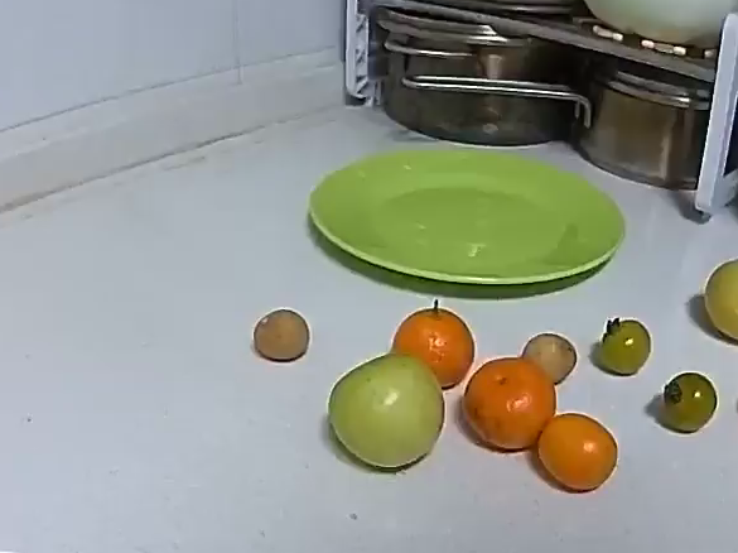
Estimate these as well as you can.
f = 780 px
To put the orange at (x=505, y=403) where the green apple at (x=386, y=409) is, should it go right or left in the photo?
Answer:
left
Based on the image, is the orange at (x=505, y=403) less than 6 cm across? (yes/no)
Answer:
Yes
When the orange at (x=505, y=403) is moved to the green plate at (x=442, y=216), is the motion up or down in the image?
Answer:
up
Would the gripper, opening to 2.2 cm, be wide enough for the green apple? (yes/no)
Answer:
No
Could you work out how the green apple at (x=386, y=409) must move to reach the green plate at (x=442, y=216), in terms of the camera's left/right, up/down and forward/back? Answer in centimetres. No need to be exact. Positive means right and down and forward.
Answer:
(+5, -12, +24)
